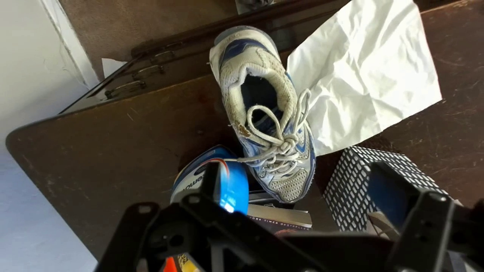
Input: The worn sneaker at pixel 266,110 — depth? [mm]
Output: I'd say 303 millimeters.
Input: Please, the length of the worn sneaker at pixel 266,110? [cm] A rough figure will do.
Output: Estimated 25 centimeters.
